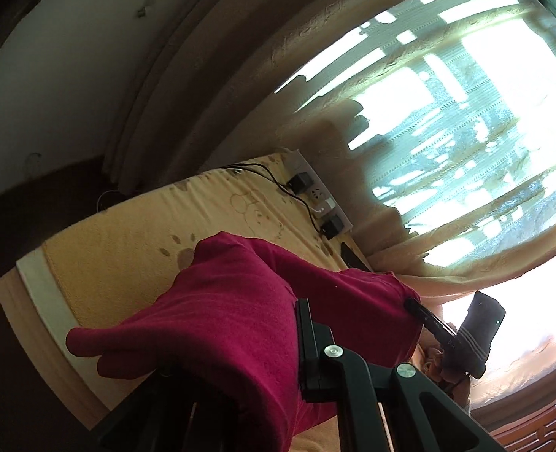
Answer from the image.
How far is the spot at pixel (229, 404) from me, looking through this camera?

5.4 cm

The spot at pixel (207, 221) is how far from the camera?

31.4 cm

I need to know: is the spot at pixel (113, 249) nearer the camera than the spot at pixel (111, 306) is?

no

